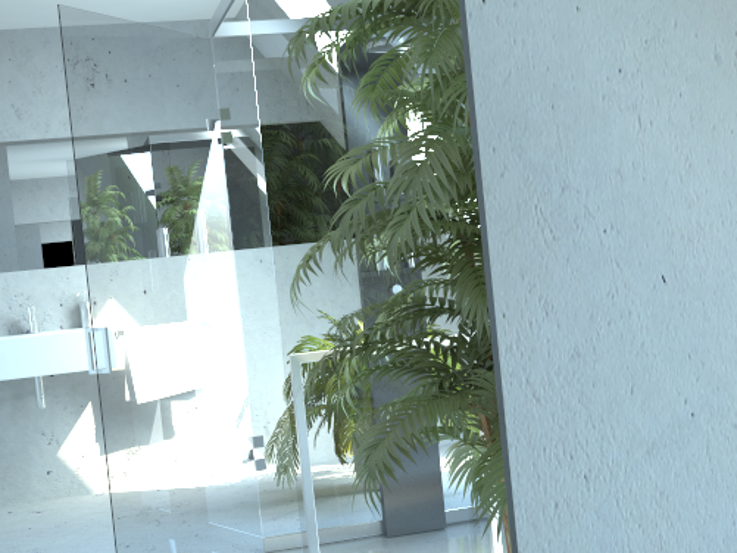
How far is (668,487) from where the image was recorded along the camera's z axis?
2.08m

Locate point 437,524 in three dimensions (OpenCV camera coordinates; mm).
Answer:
(107, 384, 2014)

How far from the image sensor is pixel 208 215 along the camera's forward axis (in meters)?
1.94

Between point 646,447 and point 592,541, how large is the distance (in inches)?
6.8

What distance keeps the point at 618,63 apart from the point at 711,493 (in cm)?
71

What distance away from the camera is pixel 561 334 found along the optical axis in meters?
2.04

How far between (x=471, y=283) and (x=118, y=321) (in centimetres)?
54

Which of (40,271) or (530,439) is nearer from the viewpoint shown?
(40,271)

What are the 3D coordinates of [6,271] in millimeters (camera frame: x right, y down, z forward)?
(-513, -7, 1874)

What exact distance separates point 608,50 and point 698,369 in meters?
0.53

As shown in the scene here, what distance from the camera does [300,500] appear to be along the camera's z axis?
1.97 metres

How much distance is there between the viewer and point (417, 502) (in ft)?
6.58

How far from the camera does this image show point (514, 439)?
79.7 inches

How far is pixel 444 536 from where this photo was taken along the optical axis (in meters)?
2.02

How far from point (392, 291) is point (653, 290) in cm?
43

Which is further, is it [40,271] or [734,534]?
[734,534]

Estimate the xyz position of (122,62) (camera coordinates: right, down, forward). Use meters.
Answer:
(-0.36, -0.31, 1.91)

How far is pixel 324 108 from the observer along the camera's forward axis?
6.48 ft

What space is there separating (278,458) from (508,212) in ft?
1.69

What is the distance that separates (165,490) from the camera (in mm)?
1924

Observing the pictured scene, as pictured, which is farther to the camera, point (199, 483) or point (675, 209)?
point (675, 209)
